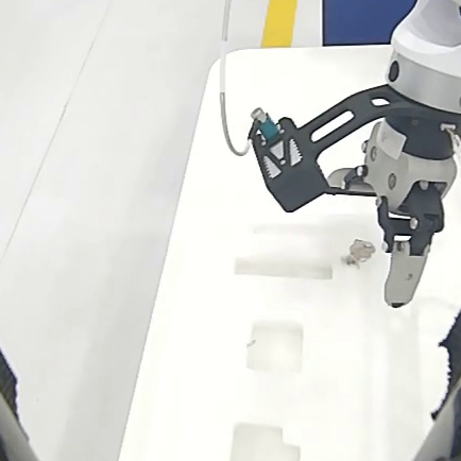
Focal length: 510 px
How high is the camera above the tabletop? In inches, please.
18.8
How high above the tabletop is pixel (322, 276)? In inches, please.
1.2
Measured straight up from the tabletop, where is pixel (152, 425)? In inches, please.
1.3
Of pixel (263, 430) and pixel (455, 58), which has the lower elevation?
pixel (263, 430)
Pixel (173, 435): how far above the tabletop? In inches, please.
1.3
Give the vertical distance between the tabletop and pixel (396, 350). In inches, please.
0.0
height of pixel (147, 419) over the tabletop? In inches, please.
1.3
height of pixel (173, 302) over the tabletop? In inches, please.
1.3
